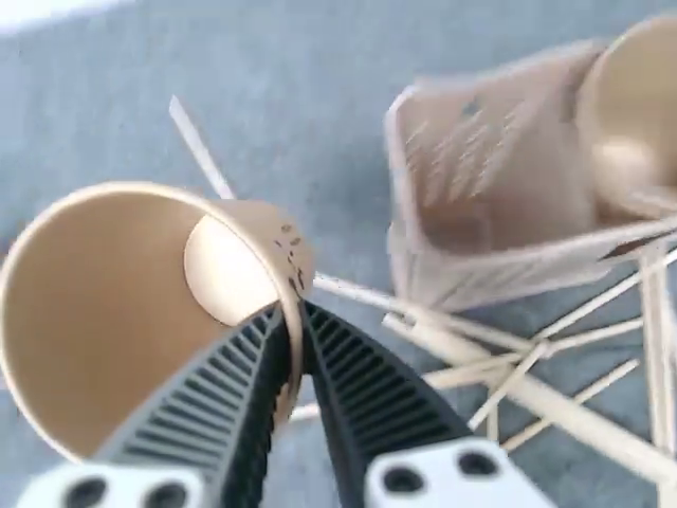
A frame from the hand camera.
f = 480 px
### Which sits in front relative to the camera, the point at (473,308) or the point at (366,383)? Tell me briefly.
I'd say the point at (366,383).

### Which object has the greater depth, the basket @ (476,202) or the point at (441,457)? Tell me briefly.
The basket @ (476,202), I'd say.

### What's the distance from my viewpoint to the point at (171,400)? No need to be exact. Tell me briefly.
It's roughly 9 cm from the lens.

### What distance is there between the point at (171,400) and the basket @ (476,202)? No need to be exact. Tell me briefly.
~29 cm

